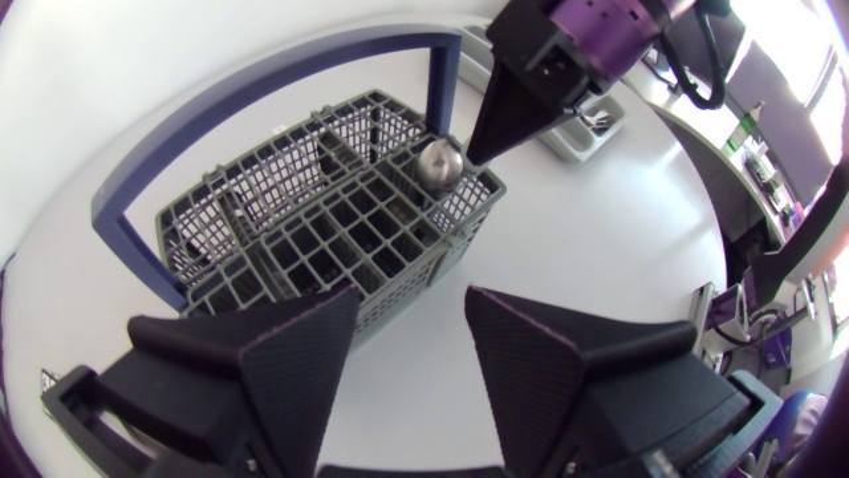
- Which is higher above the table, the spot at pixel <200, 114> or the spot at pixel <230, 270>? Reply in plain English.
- It's the spot at pixel <200, 114>.
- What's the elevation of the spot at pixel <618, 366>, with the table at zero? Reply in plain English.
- Its height is 0.231 meters.
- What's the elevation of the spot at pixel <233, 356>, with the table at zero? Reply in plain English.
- Its height is 0.226 meters.
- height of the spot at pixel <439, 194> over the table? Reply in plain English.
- It's 0.120 meters up.
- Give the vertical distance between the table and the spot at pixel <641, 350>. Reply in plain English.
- It's 0.234 meters up.
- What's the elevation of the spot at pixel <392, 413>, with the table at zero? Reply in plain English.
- Its height is 0.000 meters.
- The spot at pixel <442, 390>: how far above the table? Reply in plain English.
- Its height is 0.000 meters.
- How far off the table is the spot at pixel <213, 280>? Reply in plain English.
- Its height is 0.121 meters.
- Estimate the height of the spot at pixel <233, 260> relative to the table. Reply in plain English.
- It's 0.122 meters up.
